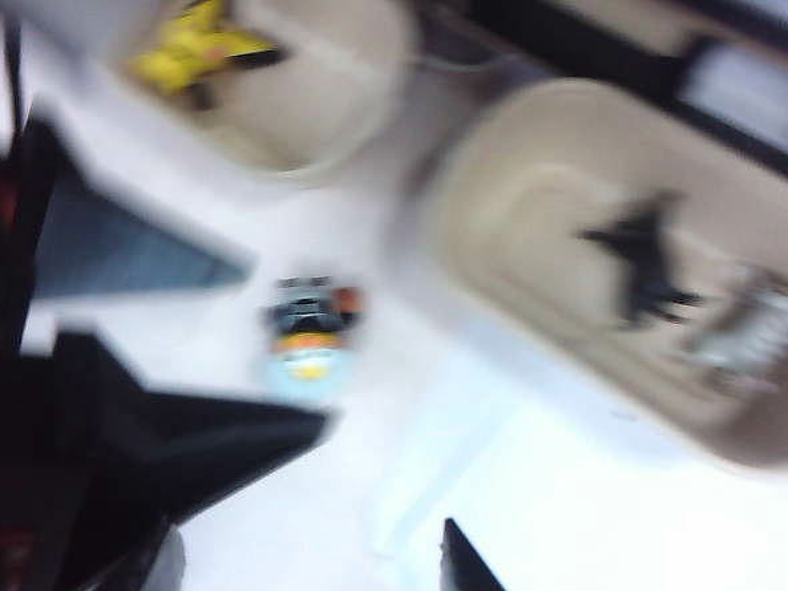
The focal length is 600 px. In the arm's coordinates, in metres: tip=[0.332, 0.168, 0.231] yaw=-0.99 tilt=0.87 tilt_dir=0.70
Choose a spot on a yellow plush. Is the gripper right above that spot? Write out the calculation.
Yellow plush: pixel (197, 52)
Where the gripper would land: (411, 505)
Offset right in the picture ≈ -0.121 m
Offset up in the picture ≈ 0.243 m
Picture right, in the arm's axes = (cos(yaw), sin(yaw)) = (cos(-0.99), sin(-0.99)) = (0.549, -0.836)
Picture up, in the arm's axes = (-sin(yaw), cos(yaw)) = (0.836, 0.549)
Move = offset right × picture right + offset up × picture up = -0.121 × (0.549, -0.836) + 0.243 × (0.836, 0.549) = (0.137, 0.235) m
Goal = tip + move = (0.332, 0.168) + (0.137, 0.235) = (0.469, 0.403) m
Length of the move = √(0.137² + 0.235²) = 0.272 m
Lined up (within 0.02 m)? 0.272 ≥ 0.02, so no
